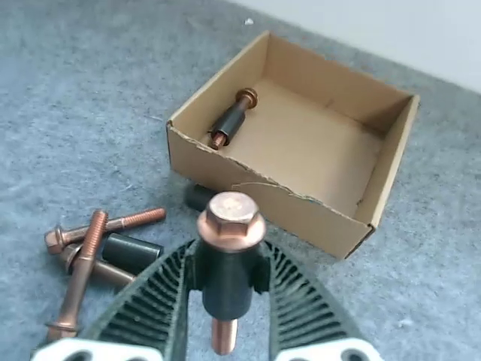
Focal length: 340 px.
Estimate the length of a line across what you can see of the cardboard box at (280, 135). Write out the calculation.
True size: about 15.6 cm
Edges: (191, 97), (392, 183)
Size in the image = sqrt((392 - 191)^2 + (183 - 97)^2) = 219 px
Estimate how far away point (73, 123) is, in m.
0.29
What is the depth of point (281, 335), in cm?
8.1
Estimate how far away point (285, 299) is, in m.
0.09
